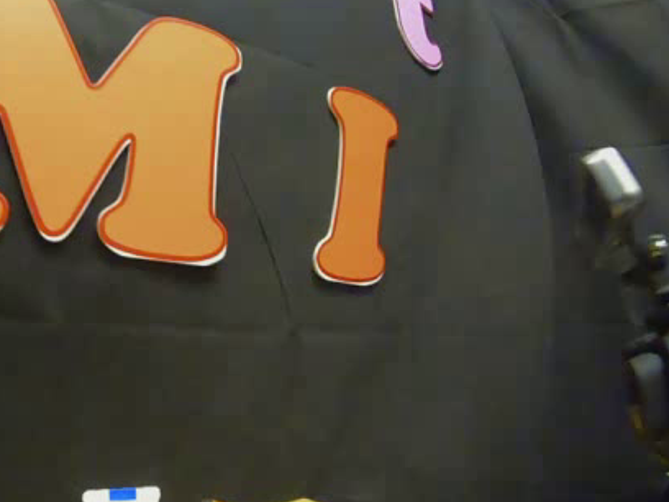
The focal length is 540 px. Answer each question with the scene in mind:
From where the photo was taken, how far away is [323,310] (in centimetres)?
72.6

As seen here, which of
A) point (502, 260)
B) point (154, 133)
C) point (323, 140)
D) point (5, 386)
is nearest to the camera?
point (5, 386)

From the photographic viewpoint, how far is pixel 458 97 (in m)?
1.048

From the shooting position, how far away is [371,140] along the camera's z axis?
81.4 cm

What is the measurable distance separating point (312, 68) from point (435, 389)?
0.618 metres

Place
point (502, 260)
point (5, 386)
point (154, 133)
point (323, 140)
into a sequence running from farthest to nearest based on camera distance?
point (502, 260) → point (323, 140) → point (154, 133) → point (5, 386)

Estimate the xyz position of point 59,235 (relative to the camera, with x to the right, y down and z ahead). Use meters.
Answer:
(-0.261, -0.020, 0.453)

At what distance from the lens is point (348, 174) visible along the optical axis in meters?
0.769

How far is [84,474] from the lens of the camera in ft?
1.550

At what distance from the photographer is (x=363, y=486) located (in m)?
0.802

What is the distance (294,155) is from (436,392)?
52.2cm

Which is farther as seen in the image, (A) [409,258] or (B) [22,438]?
(A) [409,258]

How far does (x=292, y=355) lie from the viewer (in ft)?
2.240

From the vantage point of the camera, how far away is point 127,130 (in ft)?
1.681

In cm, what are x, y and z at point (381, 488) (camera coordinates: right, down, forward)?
(11.9, 43.9, 83.0)

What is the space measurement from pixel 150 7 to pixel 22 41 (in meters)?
0.178

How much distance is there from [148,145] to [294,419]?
44.4 cm

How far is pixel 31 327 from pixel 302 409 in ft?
1.306

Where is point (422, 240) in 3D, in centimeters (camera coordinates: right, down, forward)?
(15.4, -2.2, 89.7)

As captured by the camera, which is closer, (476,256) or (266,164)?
(266,164)

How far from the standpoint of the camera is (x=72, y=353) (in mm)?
467

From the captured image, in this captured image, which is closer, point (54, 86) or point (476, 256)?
point (54, 86)

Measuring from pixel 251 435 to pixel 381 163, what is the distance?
49.3cm
